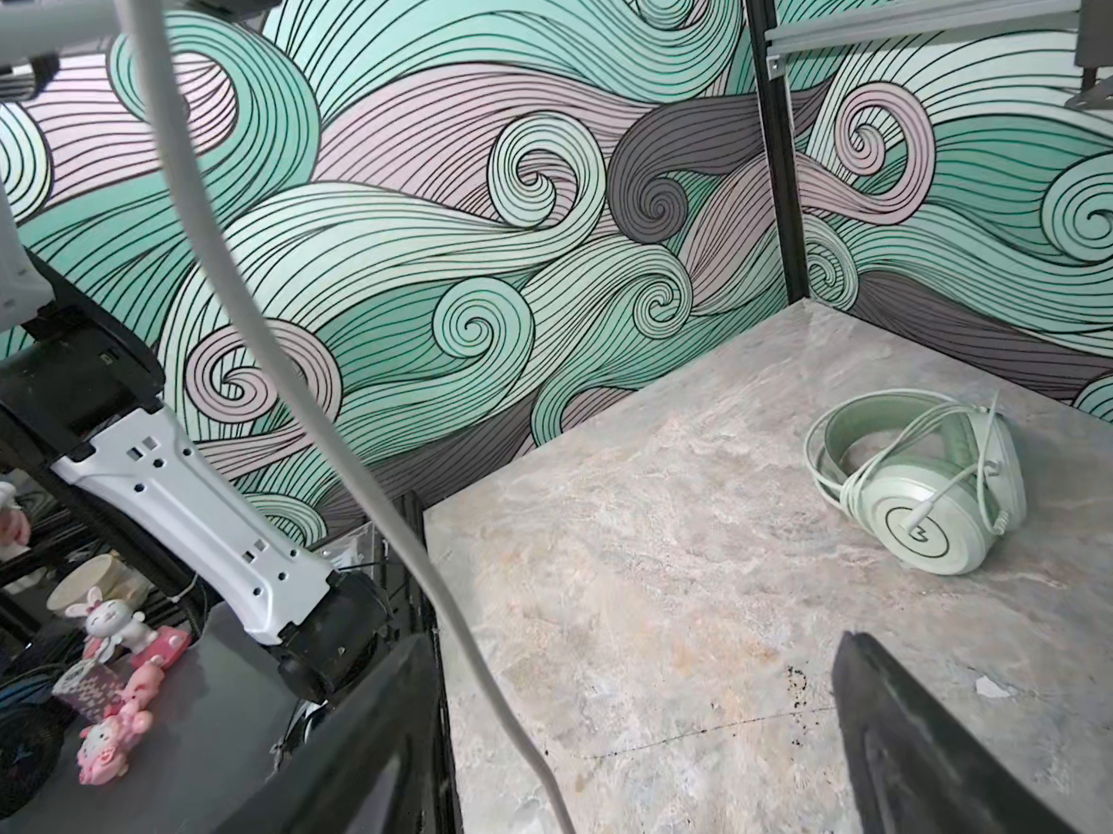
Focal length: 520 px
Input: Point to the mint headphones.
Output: (929,486)
